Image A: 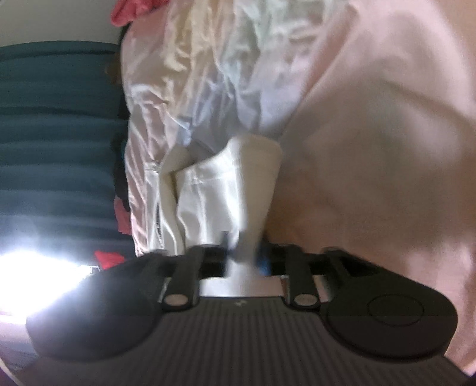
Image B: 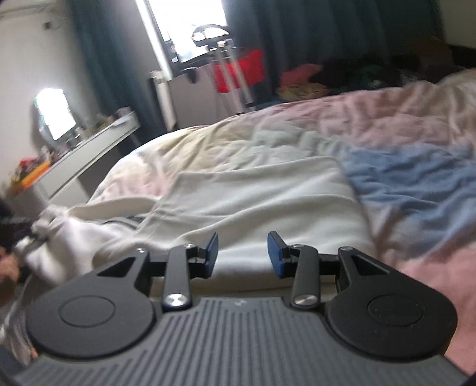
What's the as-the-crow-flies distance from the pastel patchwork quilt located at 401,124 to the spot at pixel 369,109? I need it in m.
approx. 0.10 m
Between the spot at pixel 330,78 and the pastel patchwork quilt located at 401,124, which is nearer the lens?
the pastel patchwork quilt located at 401,124
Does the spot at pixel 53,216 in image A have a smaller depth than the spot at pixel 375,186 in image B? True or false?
false
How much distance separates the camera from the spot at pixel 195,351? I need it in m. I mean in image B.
approx. 0.04 m
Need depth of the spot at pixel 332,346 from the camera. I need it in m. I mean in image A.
approx. 0.04 m
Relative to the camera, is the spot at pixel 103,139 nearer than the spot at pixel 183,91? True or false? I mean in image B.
true
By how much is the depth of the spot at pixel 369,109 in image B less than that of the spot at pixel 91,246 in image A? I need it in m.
0.98 m
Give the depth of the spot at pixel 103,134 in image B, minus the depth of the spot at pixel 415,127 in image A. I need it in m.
1.32 m
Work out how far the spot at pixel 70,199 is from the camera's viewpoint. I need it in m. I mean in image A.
approx. 1.31 m
